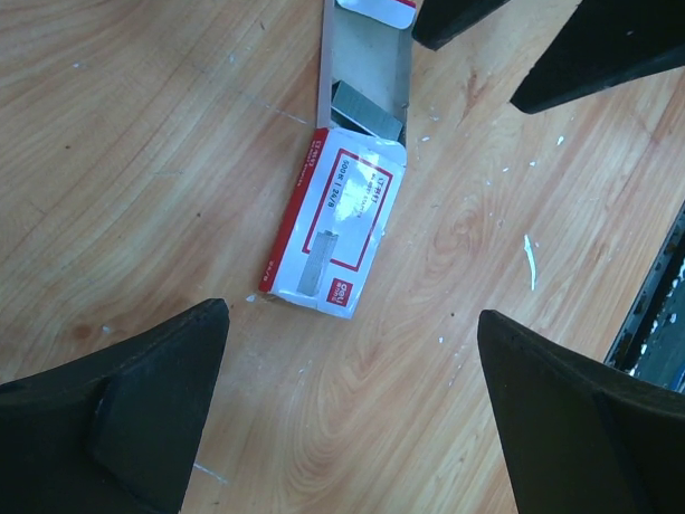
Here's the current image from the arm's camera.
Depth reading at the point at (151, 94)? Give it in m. 0.15 m
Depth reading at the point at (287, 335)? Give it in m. 0.18 m
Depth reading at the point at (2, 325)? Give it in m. 0.14 m
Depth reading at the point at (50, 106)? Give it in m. 0.14 m
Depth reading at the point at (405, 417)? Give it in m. 0.22 m
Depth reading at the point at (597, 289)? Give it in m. 0.28 m
